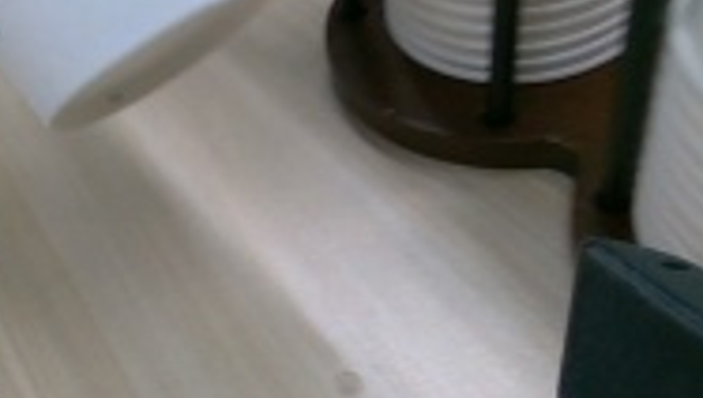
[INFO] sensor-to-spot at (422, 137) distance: 22.7 cm
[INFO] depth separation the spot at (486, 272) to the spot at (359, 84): 3.5 cm
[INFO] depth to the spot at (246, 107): 25.6 cm
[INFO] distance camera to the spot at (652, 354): 8.6 cm
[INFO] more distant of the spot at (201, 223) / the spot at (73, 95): the spot at (201, 223)
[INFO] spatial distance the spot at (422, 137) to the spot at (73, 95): 11.1 cm
